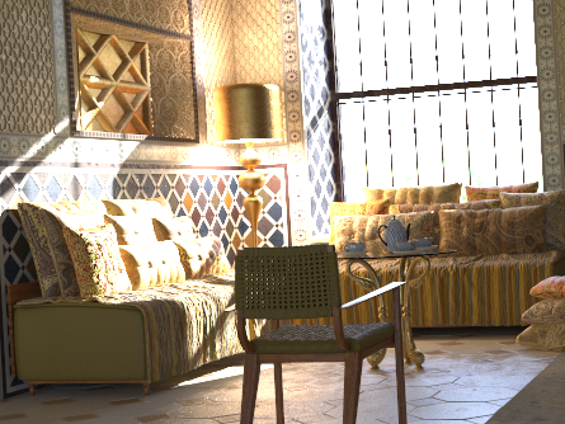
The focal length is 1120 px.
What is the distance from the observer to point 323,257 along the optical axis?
641 centimetres

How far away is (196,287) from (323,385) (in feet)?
6.01

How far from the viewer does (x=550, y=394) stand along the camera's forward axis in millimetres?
7836

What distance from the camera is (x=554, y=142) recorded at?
12184 mm

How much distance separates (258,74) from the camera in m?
13.6

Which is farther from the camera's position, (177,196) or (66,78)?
(177,196)

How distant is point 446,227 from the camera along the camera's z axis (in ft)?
39.2

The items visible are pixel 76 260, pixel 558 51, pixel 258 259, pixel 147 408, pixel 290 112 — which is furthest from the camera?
pixel 290 112

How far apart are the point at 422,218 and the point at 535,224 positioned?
1.24 m

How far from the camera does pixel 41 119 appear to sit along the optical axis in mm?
10065

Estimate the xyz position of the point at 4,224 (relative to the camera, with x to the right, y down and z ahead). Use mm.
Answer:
(-2273, 96, 9529)

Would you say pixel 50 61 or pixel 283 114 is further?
pixel 283 114

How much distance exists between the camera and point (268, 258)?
257 inches

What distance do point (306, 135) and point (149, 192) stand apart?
8.16ft

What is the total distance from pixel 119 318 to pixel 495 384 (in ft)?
9.78

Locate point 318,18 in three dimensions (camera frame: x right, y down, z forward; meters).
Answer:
(0.44, -2.41, 13.96)

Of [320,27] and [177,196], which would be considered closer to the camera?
[177,196]

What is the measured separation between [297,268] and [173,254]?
4191 mm

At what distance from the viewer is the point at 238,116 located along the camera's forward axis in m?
12.4

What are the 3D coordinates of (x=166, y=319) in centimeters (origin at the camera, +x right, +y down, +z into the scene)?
(-92, 86, 920)

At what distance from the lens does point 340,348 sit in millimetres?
6464

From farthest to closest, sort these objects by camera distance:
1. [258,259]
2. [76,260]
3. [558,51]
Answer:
[558,51] → [76,260] → [258,259]

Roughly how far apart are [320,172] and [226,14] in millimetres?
2202
